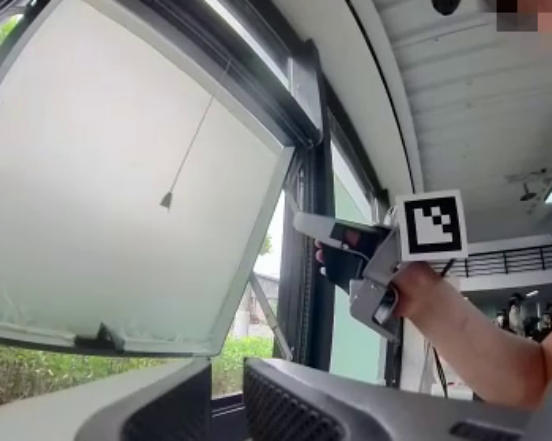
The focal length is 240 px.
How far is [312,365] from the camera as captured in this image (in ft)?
1.856

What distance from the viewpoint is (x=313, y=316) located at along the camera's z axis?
615 mm

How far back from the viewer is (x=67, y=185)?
1.201ft

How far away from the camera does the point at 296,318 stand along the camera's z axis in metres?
0.630

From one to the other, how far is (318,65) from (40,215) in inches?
50.01

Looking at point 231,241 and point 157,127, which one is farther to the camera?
point 231,241

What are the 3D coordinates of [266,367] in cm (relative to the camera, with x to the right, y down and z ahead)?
(-0.2, 6.0, 8.8)

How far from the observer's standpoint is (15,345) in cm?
25.3

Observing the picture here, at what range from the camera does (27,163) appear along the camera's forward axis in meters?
0.299

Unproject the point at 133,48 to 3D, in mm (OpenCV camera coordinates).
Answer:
(-303, -411, 428)

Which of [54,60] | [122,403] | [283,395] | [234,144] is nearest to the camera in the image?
[122,403]

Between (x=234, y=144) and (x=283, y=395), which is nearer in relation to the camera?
(x=283, y=395)

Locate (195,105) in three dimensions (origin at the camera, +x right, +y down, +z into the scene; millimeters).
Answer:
(-201, -310, 580)

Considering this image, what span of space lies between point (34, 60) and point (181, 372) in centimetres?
59.6

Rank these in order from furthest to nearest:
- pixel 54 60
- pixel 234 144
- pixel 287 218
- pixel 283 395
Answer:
1. pixel 287 218
2. pixel 234 144
3. pixel 54 60
4. pixel 283 395

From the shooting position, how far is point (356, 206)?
5.201 feet

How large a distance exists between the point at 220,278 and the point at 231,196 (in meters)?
0.263

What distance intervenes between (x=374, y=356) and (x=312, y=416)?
2064 mm

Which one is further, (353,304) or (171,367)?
(353,304)

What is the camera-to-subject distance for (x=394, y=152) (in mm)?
1995

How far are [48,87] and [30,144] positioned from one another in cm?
12.1

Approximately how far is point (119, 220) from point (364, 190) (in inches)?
85.54

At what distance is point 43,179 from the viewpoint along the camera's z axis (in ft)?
1.073
